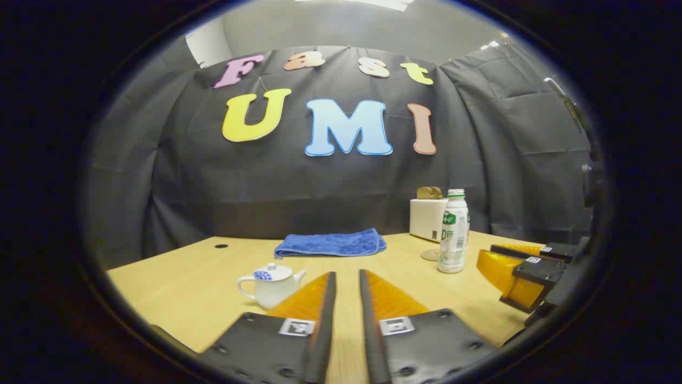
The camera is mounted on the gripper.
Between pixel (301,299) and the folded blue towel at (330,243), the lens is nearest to pixel (301,299).
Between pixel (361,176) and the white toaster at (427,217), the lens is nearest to the white toaster at (427,217).
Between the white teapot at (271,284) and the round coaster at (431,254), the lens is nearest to the white teapot.
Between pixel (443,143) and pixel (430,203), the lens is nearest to pixel (430,203).
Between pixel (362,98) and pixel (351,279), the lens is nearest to pixel (351,279).
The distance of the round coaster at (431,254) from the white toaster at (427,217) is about 19.3 centimetres.
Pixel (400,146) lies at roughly 76.2 centimetres from the camera.
